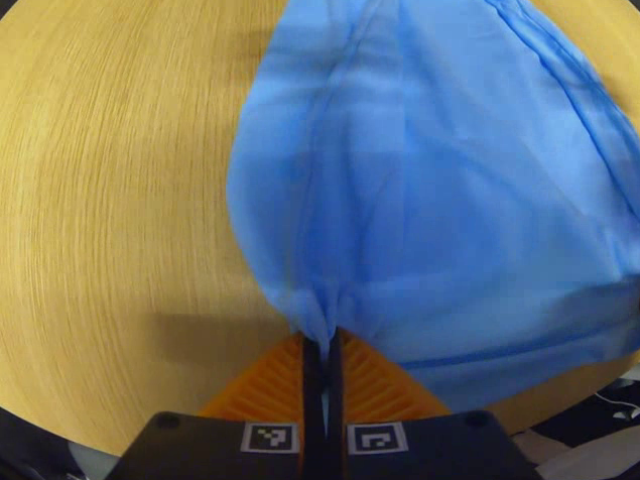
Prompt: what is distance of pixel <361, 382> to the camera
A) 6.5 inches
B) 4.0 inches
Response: B

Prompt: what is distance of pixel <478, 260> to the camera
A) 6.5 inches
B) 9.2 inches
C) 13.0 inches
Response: A

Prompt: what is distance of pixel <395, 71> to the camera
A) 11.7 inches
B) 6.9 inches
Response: B

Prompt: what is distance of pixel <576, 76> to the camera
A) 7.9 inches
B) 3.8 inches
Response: A

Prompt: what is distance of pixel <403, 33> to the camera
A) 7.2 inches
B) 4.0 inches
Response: A

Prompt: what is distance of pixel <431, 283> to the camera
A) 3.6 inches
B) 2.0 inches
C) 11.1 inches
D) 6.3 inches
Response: D

